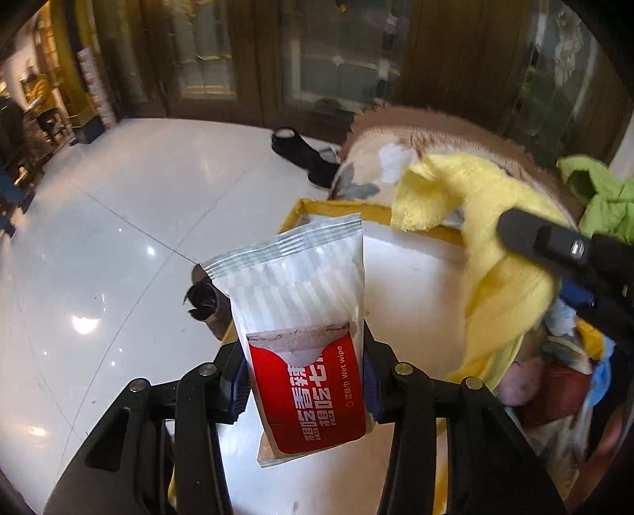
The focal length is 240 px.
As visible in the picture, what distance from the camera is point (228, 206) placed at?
2.709ft

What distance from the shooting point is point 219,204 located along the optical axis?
83.6 cm

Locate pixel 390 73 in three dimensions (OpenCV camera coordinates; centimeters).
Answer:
(32.3, -70.2, 68.1)

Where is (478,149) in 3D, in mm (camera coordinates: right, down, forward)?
(311, -197, 322)

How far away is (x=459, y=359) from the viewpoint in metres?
0.160

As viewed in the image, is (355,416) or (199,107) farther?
(199,107)

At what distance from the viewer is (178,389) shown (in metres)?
0.063

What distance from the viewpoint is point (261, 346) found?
87 mm

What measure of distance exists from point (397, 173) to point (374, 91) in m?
0.766

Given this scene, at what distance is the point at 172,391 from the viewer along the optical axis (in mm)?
67

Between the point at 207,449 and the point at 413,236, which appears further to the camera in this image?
the point at 413,236

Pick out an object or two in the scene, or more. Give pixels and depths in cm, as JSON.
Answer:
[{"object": "black boot", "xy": [305, 155], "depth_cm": 88.9}]

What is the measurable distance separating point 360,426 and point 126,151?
175.3cm

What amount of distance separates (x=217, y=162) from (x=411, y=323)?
105.1 centimetres

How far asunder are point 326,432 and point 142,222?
99.7 centimetres

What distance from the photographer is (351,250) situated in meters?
0.093

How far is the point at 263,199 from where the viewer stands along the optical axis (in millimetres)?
842

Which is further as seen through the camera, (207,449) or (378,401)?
(378,401)
